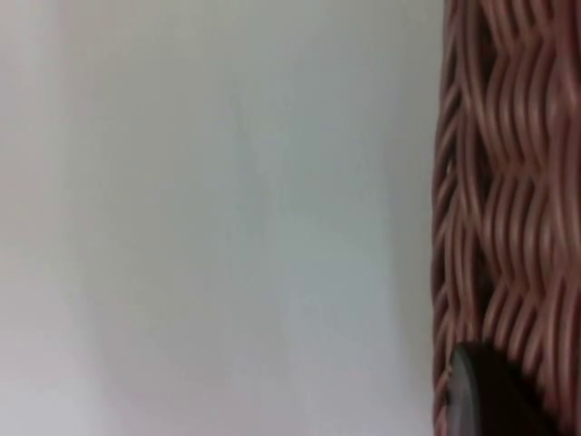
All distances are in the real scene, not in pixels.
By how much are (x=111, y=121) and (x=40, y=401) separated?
0.381 feet

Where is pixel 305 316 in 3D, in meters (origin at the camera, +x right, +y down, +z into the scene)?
(0.006, 0.041, 0.261)

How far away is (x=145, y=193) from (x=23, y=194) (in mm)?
46

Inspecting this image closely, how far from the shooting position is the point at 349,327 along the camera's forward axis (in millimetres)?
268

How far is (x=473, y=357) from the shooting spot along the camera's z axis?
12.8 cm

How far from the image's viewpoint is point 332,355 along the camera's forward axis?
0.874 ft

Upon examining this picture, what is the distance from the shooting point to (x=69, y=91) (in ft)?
0.74

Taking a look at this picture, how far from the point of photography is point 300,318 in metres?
0.26

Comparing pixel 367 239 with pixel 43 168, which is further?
pixel 367 239

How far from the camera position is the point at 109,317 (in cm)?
23.2

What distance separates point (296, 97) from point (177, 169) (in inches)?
2.49

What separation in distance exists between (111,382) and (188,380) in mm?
32

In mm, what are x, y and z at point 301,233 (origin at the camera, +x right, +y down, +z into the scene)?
(4, 3, 259)

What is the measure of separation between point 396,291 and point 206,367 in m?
0.10

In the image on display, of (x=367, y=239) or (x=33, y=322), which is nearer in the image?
(x=33, y=322)

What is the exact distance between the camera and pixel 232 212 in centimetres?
25.0

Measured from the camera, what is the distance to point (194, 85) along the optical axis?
0.802ft

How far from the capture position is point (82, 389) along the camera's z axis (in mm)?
229

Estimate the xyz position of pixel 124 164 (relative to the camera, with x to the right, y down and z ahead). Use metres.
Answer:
(-0.070, -0.027, 0.234)

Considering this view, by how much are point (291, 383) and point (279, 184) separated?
93 millimetres
